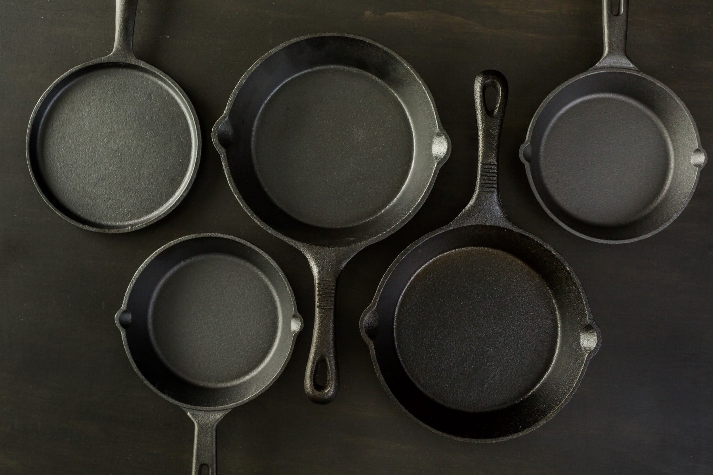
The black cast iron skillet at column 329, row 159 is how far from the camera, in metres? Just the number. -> 0.612
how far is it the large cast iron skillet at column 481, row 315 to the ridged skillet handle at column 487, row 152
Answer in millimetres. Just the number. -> 160
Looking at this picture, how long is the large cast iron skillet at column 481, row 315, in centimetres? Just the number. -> 36.2
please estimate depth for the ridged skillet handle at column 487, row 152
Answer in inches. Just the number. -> 22.3
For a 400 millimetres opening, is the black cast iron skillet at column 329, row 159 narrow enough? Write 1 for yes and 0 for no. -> 1
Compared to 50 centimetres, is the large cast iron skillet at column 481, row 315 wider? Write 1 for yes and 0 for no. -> 0
